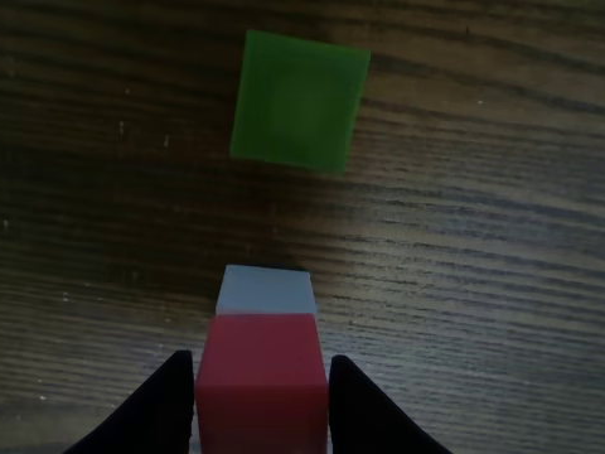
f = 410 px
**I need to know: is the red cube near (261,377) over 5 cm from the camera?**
Yep

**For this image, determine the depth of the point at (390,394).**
~14.3 cm

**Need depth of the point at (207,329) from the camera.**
~13.0 cm

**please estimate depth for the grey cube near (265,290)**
~11.1 cm

